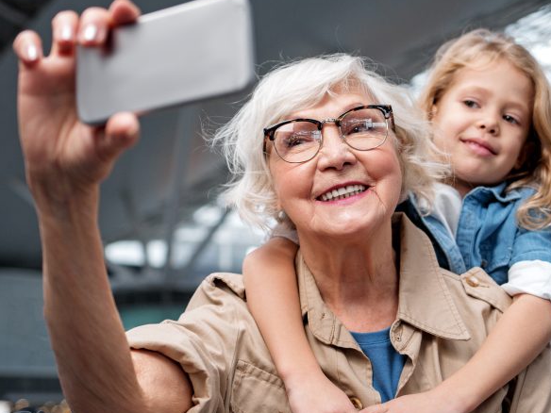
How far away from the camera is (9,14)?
18038mm

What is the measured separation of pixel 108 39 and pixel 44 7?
16765 millimetres

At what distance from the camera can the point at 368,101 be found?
6.14ft

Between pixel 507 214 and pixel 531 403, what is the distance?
77cm

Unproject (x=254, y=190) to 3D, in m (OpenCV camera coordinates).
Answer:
(-0.05, -0.04, 2.02)

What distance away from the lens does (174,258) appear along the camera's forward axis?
30604mm

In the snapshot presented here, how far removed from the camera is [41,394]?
3857cm

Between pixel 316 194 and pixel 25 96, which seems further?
pixel 316 194

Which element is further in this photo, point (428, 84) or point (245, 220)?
point (428, 84)

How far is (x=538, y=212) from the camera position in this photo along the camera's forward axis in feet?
7.87

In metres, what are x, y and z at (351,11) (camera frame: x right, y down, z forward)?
(1.58, -4.06, 16.64)

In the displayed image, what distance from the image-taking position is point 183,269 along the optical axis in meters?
31.1

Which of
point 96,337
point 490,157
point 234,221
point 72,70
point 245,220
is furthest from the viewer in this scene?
point 234,221

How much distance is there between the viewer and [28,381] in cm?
3810

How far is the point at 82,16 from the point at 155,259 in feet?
124

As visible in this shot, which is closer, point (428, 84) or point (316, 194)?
point (316, 194)

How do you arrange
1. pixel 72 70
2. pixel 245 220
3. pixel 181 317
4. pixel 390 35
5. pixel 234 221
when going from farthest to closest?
pixel 234 221 > pixel 390 35 > pixel 245 220 > pixel 181 317 > pixel 72 70

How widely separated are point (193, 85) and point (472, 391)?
105cm

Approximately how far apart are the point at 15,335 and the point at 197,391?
130 feet

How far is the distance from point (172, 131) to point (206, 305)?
20.6 m

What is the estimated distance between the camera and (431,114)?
2.95 m

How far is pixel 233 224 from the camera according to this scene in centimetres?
3427

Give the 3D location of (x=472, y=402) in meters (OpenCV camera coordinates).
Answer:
(0.41, 0.41, 1.66)
